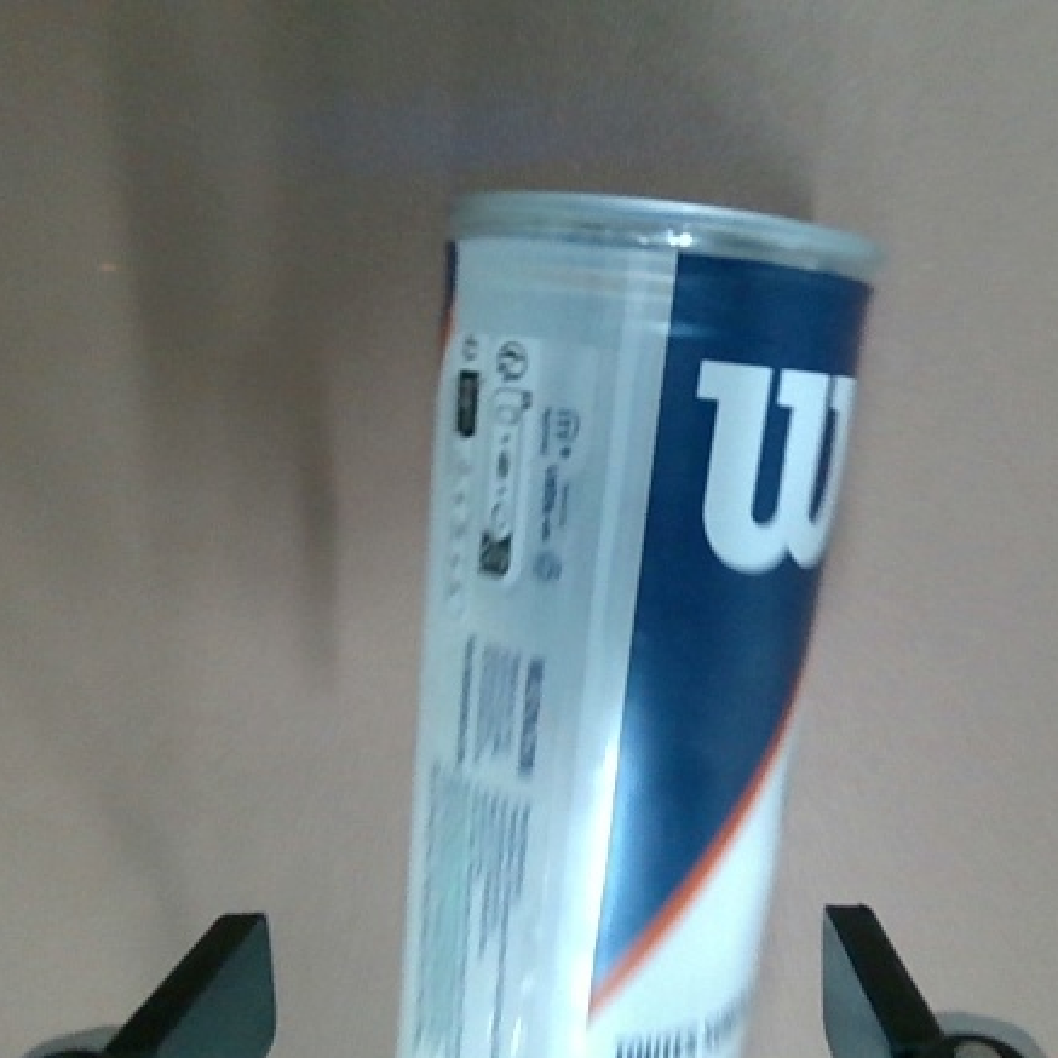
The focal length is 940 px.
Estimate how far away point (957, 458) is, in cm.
20.0
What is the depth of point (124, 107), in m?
0.182
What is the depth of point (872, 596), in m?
0.207
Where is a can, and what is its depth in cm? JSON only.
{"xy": [606, 727], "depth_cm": 15.3}
